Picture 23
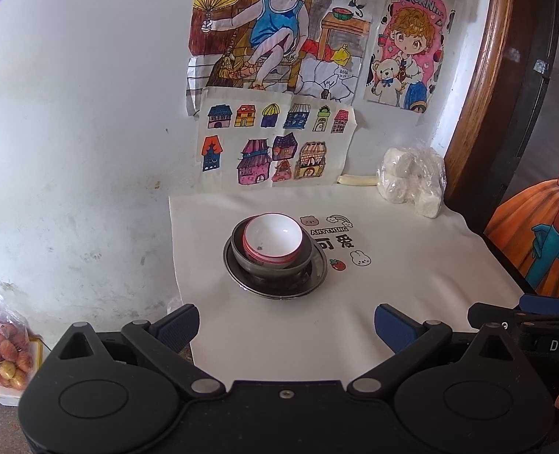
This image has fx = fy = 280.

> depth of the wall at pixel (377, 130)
around 0.652m
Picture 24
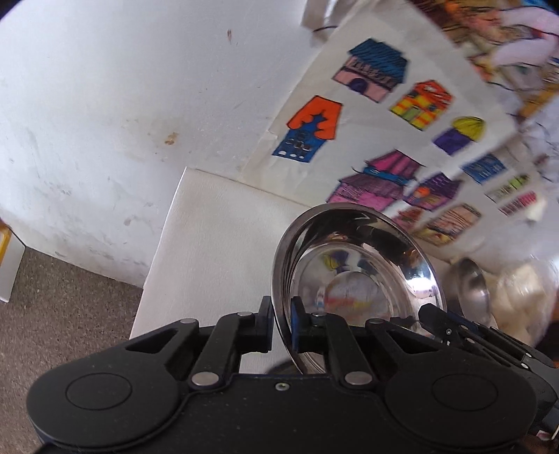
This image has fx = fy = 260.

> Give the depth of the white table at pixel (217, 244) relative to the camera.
around 0.233m
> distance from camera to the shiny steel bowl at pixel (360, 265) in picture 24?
around 0.180m
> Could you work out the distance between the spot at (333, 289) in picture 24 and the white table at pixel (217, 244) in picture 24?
around 0.116m
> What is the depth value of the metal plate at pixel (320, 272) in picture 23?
around 0.414m
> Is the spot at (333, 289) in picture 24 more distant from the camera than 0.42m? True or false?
false
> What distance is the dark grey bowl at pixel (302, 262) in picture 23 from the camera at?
around 0.386m
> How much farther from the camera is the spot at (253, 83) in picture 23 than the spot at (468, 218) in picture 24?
0.192m
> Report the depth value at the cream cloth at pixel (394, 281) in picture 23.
around 0.457m
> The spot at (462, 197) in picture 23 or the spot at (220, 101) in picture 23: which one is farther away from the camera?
the spot at (462, 197) in picture 23
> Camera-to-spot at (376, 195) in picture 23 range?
around 0.700m
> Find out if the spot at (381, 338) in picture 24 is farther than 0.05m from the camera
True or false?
true
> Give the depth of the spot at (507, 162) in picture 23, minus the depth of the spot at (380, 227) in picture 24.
0.477m
